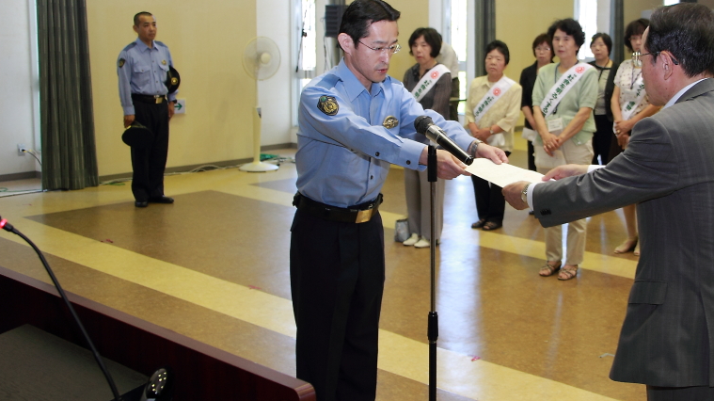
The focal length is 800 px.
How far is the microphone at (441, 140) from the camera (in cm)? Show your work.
Edge pixels: (415, 119), (473, 158)
Real span across the line of sight ≈ 19.3 cm
Apparent span = √((473 - 415)² + (158 - 119)²) = 70 px
Depth = focal length × real span / apparent span = 800 × 19.3 / 70 = 220.6 cm
